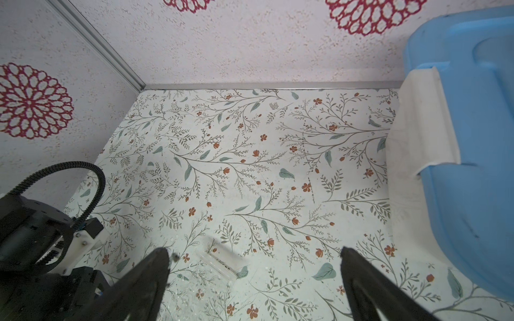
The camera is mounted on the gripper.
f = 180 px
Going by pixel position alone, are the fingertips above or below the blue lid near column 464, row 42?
In the image, the fingertips are below the blue lid near column 464, row 42.
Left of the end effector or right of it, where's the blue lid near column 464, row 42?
The answer is right.
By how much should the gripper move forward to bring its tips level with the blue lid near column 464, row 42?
About 13 cm.
